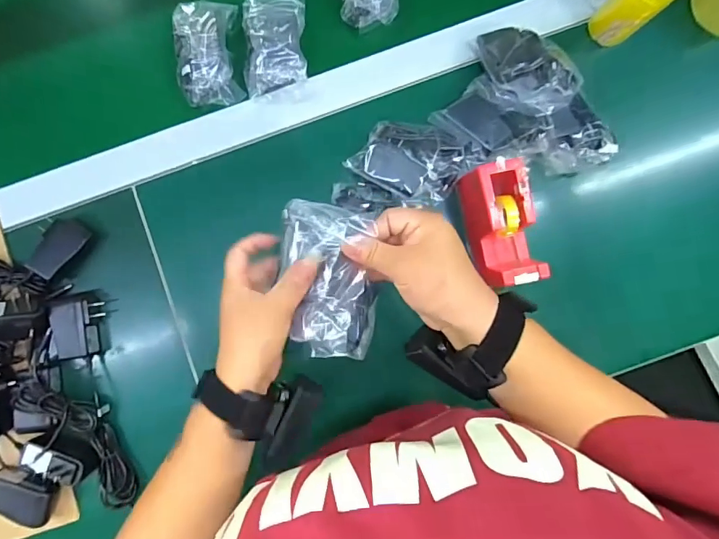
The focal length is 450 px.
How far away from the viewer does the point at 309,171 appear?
61.1 centimetres

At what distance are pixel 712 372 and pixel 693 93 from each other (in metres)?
0.779

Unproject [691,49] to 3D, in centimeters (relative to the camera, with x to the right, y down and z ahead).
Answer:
(76.6, -51.4, 108.3)

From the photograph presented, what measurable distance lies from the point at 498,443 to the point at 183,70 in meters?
0.490

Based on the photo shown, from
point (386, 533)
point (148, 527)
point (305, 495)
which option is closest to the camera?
point (386, 533)

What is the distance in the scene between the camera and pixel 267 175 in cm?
59.3

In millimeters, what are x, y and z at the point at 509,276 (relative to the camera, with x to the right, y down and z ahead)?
(150, 6, 468)

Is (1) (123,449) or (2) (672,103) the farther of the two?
(2) (672,103)

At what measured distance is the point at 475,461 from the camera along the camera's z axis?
24.9 cm

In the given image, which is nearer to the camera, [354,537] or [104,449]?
[354,537]

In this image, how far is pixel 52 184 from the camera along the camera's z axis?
0.506 meters

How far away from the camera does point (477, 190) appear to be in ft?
1.571

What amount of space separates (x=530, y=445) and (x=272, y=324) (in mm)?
184

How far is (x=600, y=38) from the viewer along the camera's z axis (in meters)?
0.548

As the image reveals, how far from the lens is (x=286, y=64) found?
0.509m

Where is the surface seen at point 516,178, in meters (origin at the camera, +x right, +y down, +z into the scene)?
(0.159, -0.094, 0.469)

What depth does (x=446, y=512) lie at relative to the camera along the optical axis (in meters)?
0.228

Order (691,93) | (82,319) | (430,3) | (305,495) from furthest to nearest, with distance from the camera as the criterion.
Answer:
(691,93) → (430,3) → (82,319) → (305,495)

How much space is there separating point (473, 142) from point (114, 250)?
0.448m

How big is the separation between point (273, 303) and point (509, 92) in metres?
0.362

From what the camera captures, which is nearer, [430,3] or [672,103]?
[430,3]

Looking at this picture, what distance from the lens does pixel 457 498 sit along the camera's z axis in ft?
0.766

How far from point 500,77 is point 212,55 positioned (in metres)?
0.334
